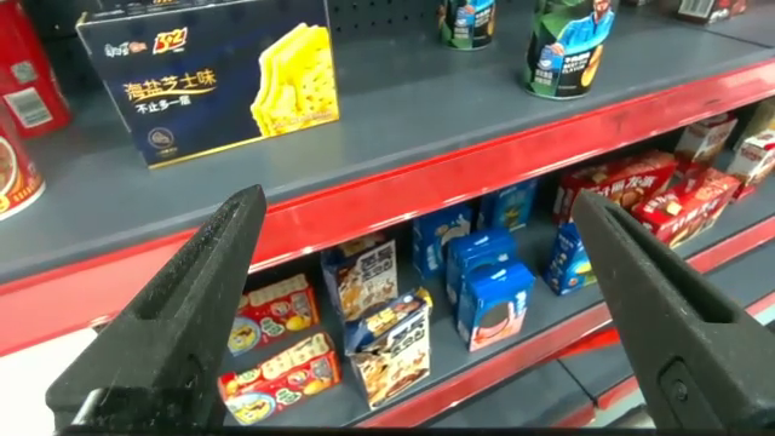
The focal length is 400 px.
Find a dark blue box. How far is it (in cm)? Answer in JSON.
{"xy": [213, 74], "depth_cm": 27.3}
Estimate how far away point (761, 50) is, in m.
0.45
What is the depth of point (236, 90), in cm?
28.4
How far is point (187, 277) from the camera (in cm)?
8.9
